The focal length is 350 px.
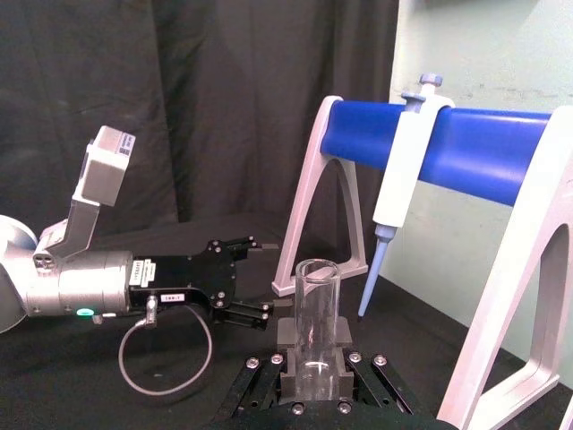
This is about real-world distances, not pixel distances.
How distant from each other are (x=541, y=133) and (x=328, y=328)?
0.222 meters

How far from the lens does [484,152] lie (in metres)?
0.281

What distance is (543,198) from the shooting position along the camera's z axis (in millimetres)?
236

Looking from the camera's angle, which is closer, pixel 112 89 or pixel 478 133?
pixel 478 133

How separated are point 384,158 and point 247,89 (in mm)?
458

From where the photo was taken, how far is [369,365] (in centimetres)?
13.6

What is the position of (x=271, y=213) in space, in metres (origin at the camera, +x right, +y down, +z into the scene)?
(-0.033, -0.005, 0.837)

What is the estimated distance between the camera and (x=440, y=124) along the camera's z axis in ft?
1.034

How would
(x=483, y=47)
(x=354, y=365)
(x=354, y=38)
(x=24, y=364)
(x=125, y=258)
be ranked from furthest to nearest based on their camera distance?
1. (x=354, y=38)
2. (x=483, y=47)
3. (x=24, y=364)
4. (x=125, y=258)
5. (x=354, y=365)

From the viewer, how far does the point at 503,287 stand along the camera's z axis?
25.2 centimetres

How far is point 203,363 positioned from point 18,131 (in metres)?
0.516

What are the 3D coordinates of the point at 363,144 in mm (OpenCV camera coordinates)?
(88, -80, 399)

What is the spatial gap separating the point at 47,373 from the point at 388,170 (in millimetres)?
406

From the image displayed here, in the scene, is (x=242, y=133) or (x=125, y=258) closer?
(x=125, y=258)

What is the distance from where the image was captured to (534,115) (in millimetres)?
255

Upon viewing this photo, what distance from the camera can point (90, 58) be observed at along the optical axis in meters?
0.594

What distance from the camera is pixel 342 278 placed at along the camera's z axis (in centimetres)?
57.6

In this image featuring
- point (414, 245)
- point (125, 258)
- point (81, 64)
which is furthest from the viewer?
point (414, 245)

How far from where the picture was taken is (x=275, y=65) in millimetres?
738

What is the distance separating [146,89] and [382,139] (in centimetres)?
47.6

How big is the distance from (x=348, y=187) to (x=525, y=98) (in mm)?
374

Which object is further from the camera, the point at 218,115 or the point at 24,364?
the point at 218,115

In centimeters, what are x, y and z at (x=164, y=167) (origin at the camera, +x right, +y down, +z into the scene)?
(-24.7, -9.9, 71.6)
